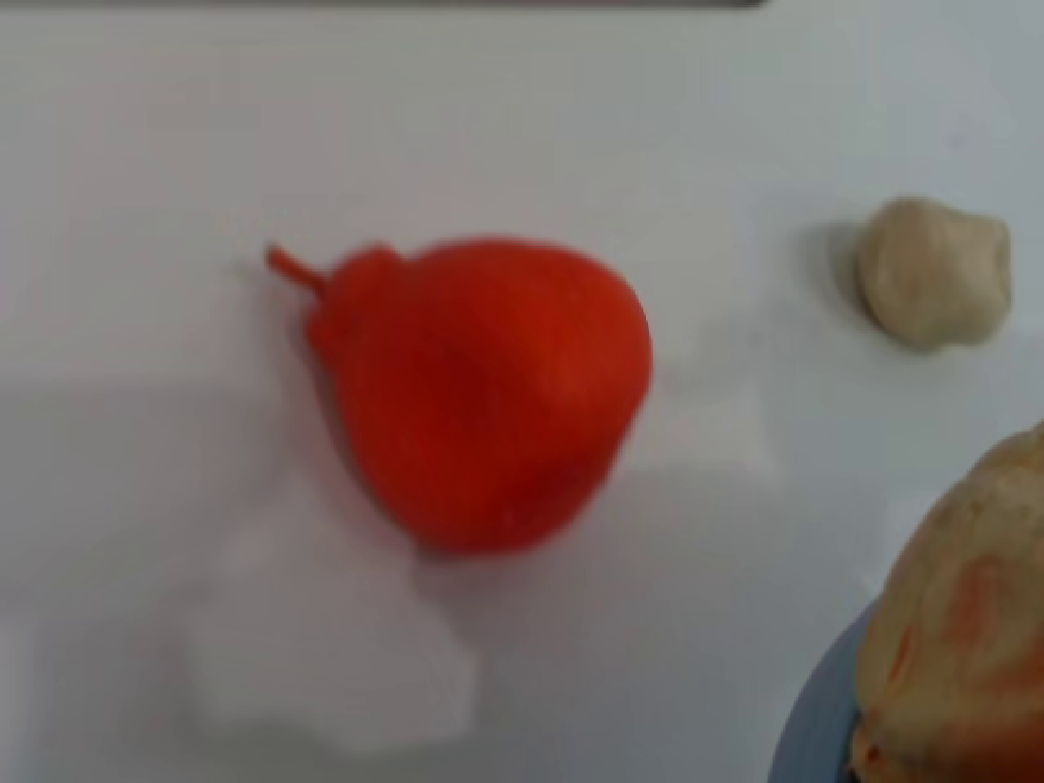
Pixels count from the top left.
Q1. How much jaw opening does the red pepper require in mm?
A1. 76

